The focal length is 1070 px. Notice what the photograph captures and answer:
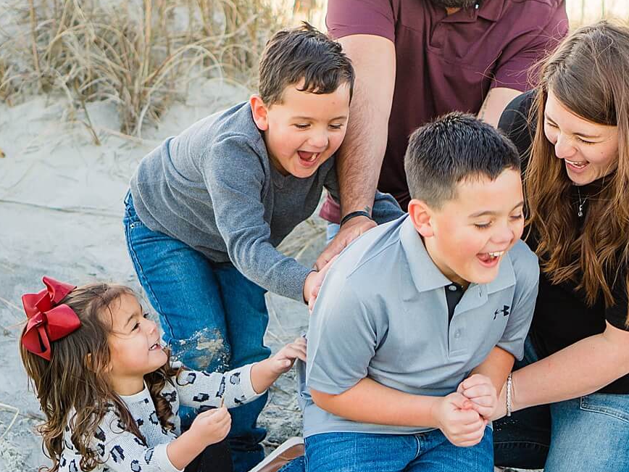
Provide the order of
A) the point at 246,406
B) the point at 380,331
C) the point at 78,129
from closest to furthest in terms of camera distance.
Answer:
the point at 380,331, the point at 246,406, the point at 78,129

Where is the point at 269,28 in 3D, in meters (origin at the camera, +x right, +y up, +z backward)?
(-0.23, 1.05, -5.43)

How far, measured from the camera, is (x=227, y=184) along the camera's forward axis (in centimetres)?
284

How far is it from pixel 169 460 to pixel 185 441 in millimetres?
68

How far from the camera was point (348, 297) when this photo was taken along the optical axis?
2.59 m

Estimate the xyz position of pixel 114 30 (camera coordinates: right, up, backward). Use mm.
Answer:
(-949, 981, -5136)

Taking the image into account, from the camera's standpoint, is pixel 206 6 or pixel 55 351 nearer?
pixel 55 351

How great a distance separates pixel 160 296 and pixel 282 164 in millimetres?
575

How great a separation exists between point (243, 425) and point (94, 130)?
226 centimetres

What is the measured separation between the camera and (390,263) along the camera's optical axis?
2.64 m

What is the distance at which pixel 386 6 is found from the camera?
3381 millimetres

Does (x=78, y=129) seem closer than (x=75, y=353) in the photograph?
No

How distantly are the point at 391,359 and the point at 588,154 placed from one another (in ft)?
2.29

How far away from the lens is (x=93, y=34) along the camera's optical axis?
5.05 m

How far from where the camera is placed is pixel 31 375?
277 centimetres

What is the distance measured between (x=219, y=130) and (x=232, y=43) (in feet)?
8.12

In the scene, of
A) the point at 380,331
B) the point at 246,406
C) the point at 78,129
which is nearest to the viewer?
the point at 380,331

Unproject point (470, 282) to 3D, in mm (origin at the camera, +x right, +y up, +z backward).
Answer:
(386, -114, -2642)

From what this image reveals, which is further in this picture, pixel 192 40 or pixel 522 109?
pixel 192 40

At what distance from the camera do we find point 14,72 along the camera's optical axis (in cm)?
520

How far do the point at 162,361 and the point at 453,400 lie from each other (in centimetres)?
75

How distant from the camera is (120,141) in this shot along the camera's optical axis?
198 inches

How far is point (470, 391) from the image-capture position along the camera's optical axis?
2610mm
